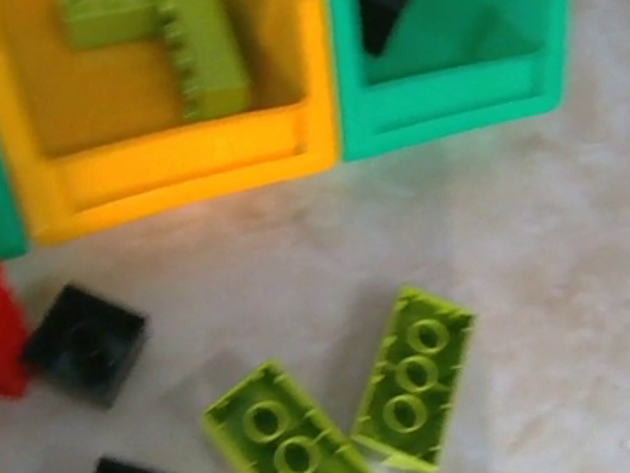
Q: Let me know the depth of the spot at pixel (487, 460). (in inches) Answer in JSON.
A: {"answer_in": 10.2}
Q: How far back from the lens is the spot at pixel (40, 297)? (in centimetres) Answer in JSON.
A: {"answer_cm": 25.8}
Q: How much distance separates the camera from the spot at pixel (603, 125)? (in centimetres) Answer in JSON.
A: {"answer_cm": 36.2}
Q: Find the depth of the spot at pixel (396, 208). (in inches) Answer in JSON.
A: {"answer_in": 12.2}
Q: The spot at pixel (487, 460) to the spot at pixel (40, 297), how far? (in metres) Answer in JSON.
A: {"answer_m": 0.182}
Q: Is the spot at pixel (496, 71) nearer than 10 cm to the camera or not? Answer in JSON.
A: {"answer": false}
